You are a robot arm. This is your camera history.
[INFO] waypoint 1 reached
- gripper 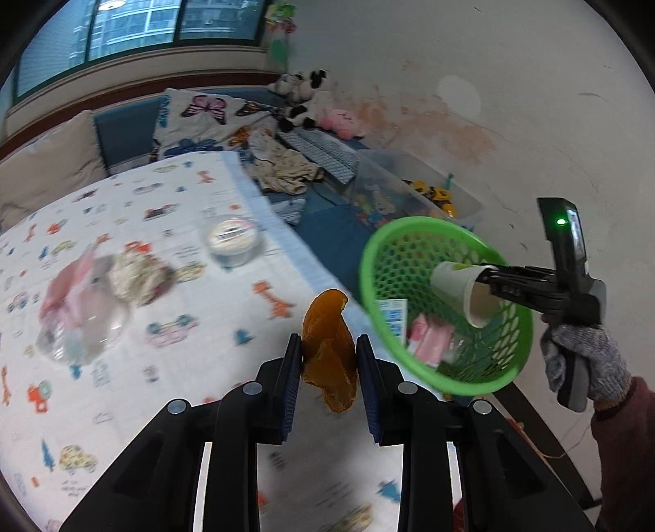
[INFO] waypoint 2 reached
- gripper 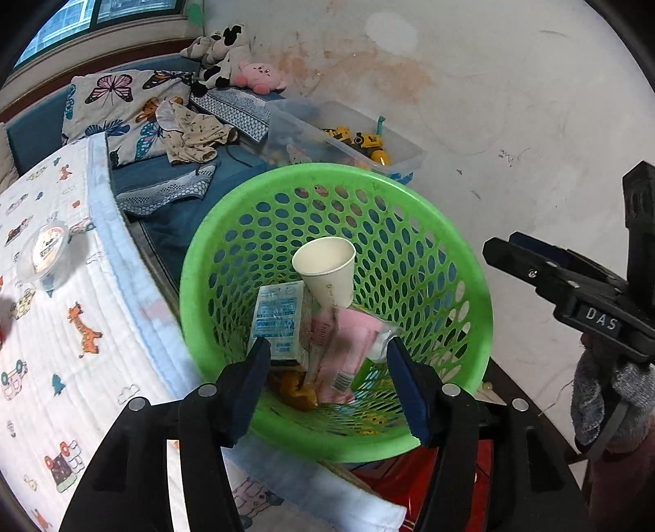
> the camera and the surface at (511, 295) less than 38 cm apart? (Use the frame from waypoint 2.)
no
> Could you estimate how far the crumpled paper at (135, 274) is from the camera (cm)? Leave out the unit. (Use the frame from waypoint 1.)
17.3
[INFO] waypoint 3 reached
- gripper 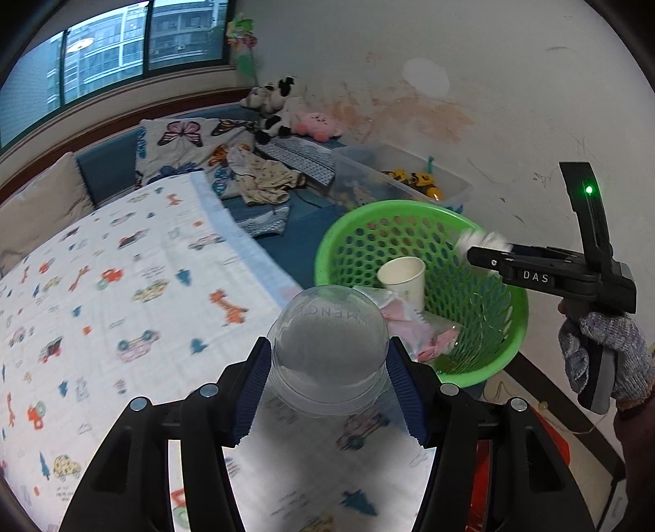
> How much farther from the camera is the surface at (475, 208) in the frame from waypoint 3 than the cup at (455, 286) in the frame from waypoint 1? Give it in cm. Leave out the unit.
51.5
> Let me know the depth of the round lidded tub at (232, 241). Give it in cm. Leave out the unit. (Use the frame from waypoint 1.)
26.0
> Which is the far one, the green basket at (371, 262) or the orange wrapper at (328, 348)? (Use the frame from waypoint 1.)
green basket
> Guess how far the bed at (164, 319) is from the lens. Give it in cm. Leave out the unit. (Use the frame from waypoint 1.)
20.2
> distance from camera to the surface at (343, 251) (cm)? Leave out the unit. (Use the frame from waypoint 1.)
79.1
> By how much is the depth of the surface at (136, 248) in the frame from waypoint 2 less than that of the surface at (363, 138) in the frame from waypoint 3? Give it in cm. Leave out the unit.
81.3
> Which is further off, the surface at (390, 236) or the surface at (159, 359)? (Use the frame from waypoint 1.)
surface at (390, 236)
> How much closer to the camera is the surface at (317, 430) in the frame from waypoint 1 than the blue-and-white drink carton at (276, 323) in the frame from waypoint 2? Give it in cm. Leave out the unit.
10.8
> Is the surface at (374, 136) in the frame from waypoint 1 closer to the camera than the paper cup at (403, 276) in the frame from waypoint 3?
no
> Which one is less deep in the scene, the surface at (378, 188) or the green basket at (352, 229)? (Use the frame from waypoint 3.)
green basket at (352, 229)
